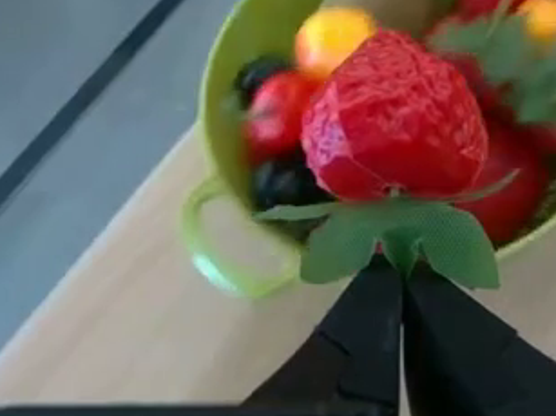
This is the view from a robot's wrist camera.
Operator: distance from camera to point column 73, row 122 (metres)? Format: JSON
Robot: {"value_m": 1.755}
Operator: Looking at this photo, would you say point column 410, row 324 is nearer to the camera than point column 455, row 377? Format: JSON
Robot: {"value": false}
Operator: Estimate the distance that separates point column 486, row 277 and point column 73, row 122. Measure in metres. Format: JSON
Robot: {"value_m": 1.784}
